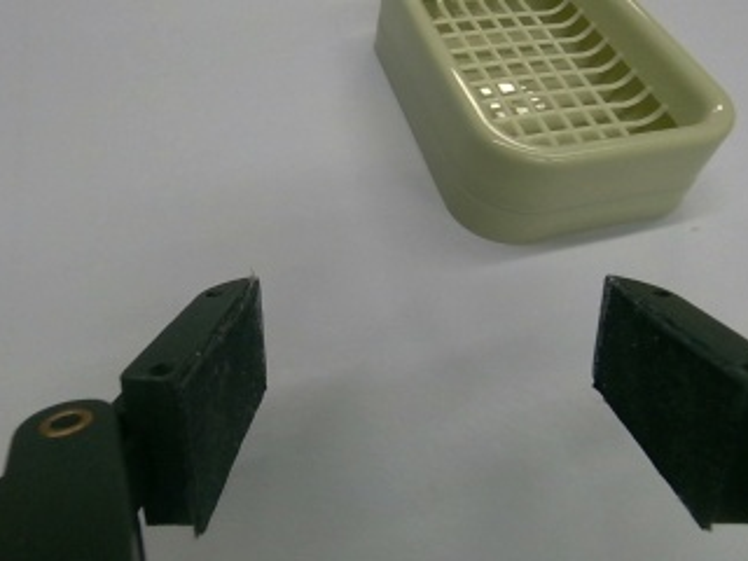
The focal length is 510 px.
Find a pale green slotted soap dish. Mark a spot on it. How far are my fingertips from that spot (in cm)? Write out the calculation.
Where the fingertips would meet: at (422, 314), depth ≈ 11.4 cm
Pale green slotted soap dish: at (569, 115), depth ≈ 17.0 cm
Forward = object depth - fingertip depth = 17.0 - 11.4 = 5.6 cm
Right of the fingertips ≈ 5.4 cm
Down from the fingertips ≈ -6.3 cm
Total distance = √(forward² + right² + down²) = √(5.6² + 5.4² + (-6.3)²) = 10.0 cm
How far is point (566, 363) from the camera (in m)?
0.14
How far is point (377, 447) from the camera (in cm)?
12.3
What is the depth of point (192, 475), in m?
0.07
